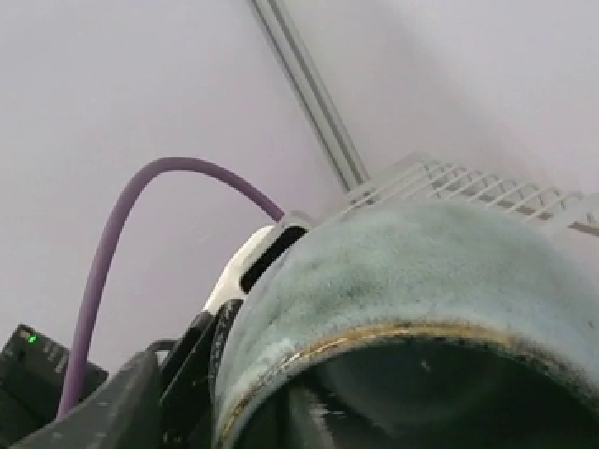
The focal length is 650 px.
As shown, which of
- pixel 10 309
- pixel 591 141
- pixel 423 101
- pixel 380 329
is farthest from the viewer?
pixel 423 101

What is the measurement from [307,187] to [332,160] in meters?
0.05

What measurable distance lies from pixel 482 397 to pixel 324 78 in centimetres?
78.5

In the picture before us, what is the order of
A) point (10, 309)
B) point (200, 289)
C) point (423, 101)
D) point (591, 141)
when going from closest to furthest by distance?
point (591, 141)
point (10, 309)
point (423, 101)
point (200, 289)

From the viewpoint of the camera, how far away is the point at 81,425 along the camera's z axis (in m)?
0.09

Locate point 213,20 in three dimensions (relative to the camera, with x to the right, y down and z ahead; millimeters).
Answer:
(-111, -258, 837)

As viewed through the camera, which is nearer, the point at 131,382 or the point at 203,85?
the point at 131,382

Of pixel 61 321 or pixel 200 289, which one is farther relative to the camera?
pixel 200 289

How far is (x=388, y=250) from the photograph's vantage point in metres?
0.13

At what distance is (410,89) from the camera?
78.4cm

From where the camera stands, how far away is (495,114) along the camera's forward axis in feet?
2.32

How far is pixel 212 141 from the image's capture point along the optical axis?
33.00 inches

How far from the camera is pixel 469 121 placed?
29.24 inches

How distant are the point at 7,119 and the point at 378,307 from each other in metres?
0.70

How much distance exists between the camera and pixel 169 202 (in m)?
0.81

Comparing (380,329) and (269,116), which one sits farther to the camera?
(269,116)

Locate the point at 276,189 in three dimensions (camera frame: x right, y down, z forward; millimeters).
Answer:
(-33, -47, 889)

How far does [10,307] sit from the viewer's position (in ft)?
2.33

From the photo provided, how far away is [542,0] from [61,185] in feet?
1.73

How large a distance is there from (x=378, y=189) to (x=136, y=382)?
641mm

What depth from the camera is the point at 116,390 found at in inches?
4.41

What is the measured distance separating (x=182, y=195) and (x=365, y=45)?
0.937ft

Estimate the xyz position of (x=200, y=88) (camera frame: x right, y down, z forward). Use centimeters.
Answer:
(-12.7, -17.2, 82.9)
